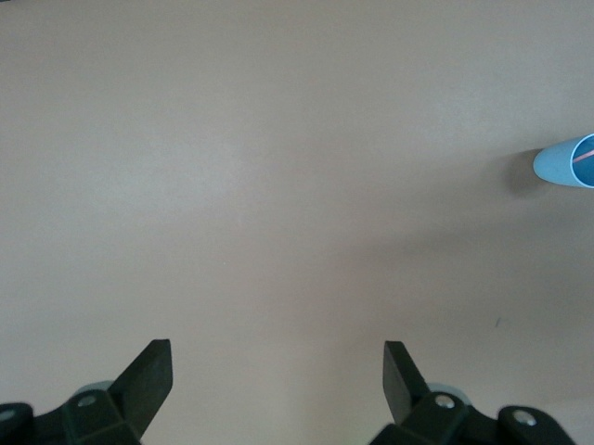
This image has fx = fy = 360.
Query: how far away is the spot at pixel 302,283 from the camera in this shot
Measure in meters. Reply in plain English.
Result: In camera coordinates, the spot at pixel 302,283 has a depth of 0.633 m.
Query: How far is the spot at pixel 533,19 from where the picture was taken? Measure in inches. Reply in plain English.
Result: Looking through the camera, the spot at pixel 533,19 is about 22.6 in away.
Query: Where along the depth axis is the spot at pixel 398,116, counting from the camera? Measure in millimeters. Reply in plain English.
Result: The range from the camera to the spot at pixel 398,116 is 595 mm.
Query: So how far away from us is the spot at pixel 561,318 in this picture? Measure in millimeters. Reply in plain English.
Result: The spot at pixel 561,318 is at a depth of 637 mm.
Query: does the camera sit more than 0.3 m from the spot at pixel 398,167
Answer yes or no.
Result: Yes.
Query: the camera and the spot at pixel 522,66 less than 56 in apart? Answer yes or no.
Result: Yes.
